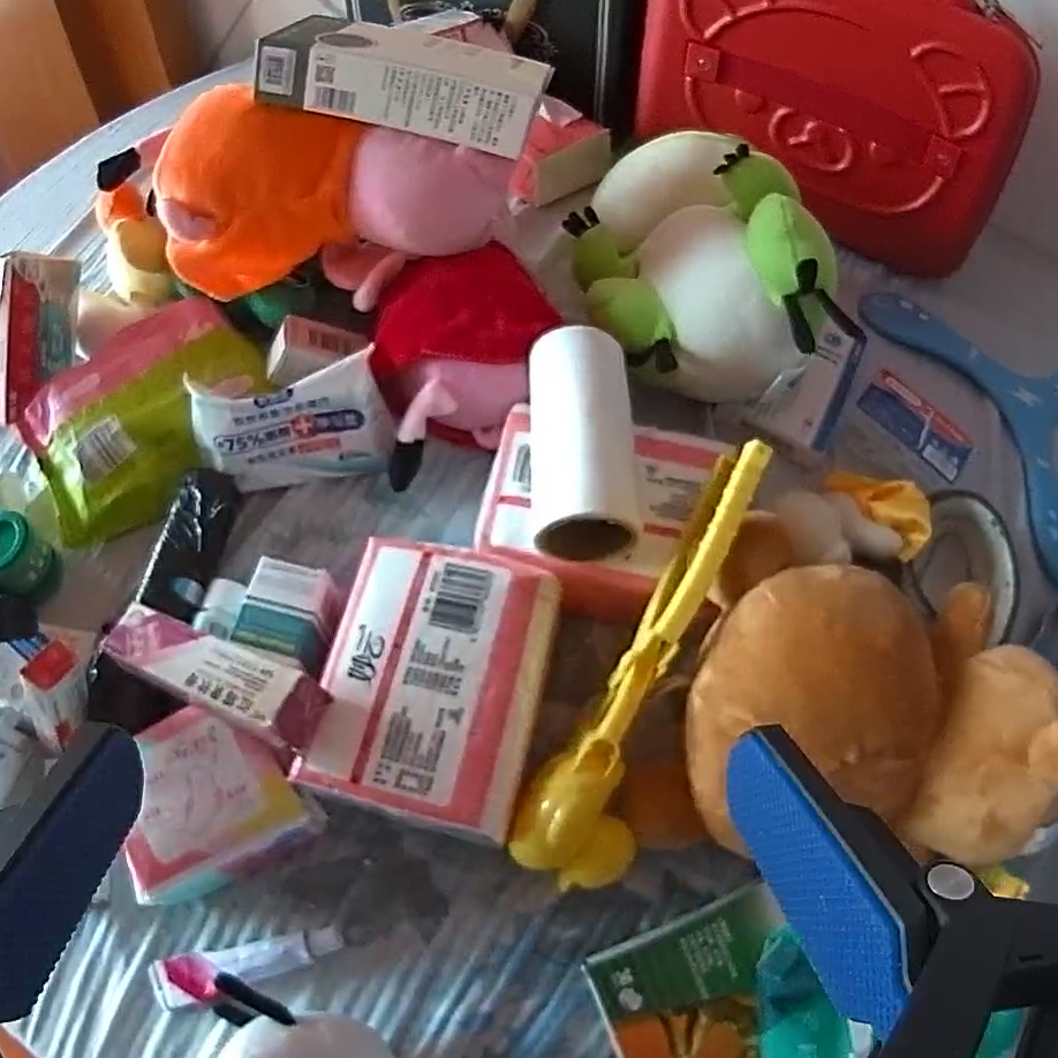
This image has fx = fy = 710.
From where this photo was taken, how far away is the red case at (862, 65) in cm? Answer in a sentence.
The z-distance from the camera to the red case at (862, 65) is 33.8 centimetres.
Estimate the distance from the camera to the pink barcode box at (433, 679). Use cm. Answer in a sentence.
The depth of the pink barcode box at (433, 679) is 28.1 centimetres.
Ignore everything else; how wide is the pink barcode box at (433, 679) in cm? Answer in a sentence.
To fit around the pink barcode box at (433, 679), the fingers should spread 8.9 centimetres.
